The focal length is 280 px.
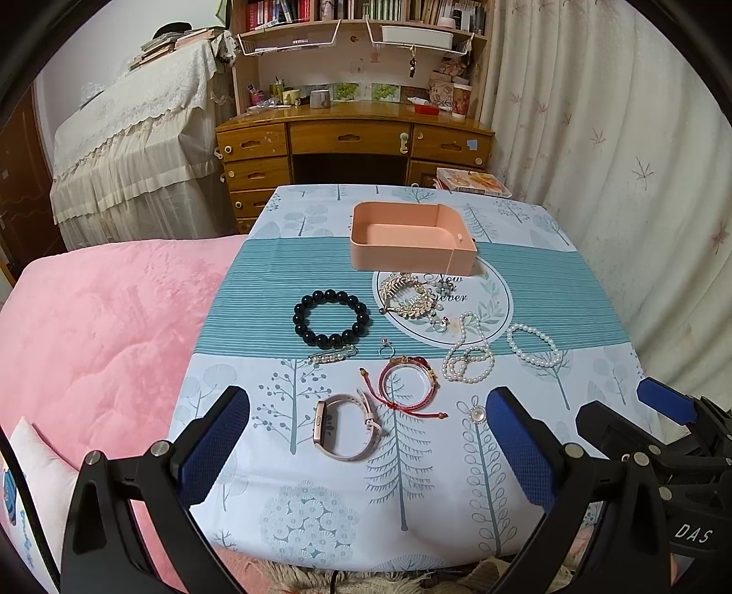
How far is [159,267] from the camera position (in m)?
0.59

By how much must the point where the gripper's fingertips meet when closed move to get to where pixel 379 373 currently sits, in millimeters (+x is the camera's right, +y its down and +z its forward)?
(16, 34, 167)

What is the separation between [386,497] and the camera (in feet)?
0.70

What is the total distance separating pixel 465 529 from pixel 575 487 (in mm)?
213

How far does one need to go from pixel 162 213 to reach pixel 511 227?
148.4 centimetres

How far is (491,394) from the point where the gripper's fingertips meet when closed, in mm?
59

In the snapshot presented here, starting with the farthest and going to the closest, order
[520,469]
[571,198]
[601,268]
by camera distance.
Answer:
[571,198]
[601,268]
[520,469]

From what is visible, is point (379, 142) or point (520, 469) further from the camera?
point (379, 142)

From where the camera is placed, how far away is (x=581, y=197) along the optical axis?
52.4 centimetres

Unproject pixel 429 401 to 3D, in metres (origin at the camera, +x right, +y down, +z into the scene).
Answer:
(0.067, 0.095, 0.277)

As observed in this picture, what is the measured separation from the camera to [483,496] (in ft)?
0.68

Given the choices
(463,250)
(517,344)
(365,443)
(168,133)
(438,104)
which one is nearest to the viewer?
(365,443)

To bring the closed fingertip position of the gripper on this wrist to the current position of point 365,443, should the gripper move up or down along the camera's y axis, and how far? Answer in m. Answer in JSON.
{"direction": "down", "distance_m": 0.092}

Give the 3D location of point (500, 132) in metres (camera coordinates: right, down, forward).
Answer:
(0.567, -0.744, 0.901)

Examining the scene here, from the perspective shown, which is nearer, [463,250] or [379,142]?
[463,250]

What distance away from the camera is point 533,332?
0.33m

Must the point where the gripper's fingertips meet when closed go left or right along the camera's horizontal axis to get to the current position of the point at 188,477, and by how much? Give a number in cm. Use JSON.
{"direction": "left", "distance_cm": 5.0}

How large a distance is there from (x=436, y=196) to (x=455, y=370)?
41.9 centimetres

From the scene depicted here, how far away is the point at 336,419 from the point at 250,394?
0.10 metres

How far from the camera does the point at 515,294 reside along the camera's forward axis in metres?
0.38

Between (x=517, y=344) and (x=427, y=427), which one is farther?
(x=517, y=344)

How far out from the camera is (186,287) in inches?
21.53

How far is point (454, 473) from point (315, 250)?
0.36m

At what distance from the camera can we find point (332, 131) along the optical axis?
954 millimetres

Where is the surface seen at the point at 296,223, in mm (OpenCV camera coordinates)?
(-123, -157, 483)

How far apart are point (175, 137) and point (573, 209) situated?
147.1cm

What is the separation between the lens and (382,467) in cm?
23.2
